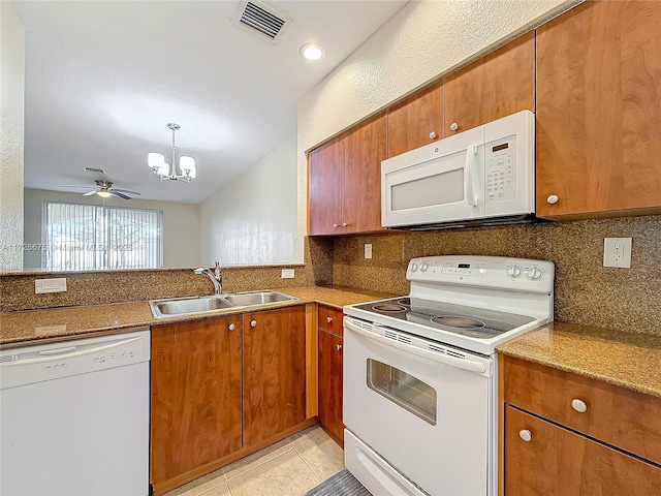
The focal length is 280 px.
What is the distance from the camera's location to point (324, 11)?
1660mm

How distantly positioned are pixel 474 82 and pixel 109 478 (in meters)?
2.46

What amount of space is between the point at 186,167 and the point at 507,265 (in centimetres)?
329

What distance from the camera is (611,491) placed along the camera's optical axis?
0.74 meters

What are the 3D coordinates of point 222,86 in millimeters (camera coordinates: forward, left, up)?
(2361, 911, 1364)

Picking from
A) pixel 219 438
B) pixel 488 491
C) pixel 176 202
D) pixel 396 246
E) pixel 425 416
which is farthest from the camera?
pixel 176 202

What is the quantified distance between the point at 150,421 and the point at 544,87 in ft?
7.41

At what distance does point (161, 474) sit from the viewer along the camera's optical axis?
1.39m

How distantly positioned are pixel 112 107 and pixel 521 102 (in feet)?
10.9

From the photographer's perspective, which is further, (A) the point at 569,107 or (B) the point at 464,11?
(B) the point at 464,11

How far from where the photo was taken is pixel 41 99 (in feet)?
8.22

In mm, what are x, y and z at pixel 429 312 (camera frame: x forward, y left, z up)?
(1477, -521, -341)

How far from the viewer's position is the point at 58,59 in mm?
2010

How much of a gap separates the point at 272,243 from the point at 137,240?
470 cm

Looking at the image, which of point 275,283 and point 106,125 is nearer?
point 275,283

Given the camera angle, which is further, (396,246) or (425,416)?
(396,246)

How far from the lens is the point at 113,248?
6.30 meters

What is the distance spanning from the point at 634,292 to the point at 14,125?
3185 mm

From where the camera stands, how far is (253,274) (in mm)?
2285

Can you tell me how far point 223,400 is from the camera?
156 cm

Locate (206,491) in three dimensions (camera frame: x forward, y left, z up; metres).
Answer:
(1.46, 0.65, -1.27)

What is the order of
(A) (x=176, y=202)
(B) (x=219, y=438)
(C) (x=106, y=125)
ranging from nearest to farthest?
(B) (x=219, y=438) < (C) (x=106, y=125) < (A) (x=176, y=202)

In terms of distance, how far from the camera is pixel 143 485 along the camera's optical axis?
133cm
